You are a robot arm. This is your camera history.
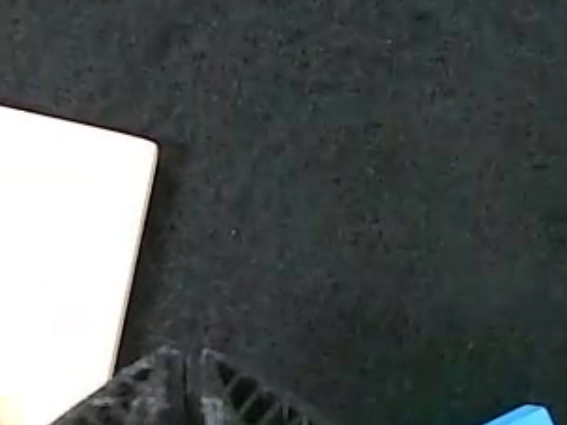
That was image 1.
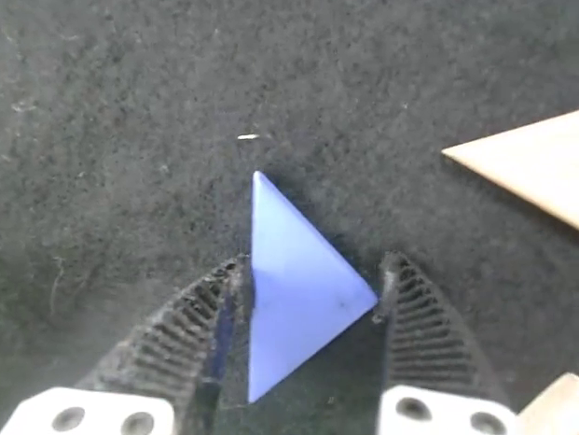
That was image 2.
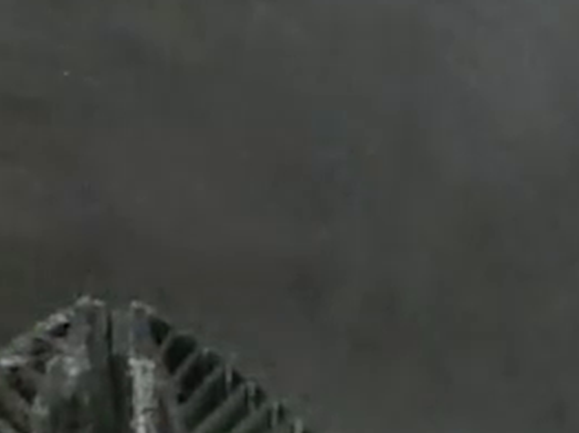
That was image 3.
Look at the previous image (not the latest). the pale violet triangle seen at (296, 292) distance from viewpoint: 11.9 cm.
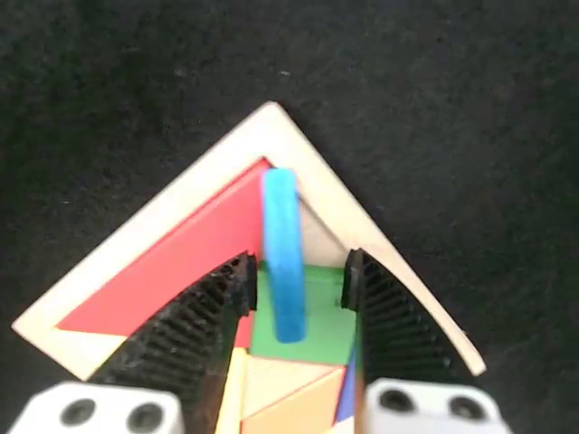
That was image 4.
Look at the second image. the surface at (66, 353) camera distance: 13.6 cm.
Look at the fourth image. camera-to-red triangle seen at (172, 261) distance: 13.9 cm.
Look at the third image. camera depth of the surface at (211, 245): 15.6 cm.
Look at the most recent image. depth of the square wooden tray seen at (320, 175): 12.8 cm.
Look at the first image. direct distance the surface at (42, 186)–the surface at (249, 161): 4.0 cm.
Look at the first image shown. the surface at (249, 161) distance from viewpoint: 16.7 cm.
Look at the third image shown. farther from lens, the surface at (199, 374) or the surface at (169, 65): The surface at (169, 65).
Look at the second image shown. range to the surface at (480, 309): 12.4 cm.
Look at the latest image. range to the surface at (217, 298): 11.0 cm.
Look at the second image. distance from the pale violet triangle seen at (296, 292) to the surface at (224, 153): 4.4 cm.
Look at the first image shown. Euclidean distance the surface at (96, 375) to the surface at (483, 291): 7.7 cm.
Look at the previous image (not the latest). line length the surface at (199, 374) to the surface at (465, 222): 6.2 cm.
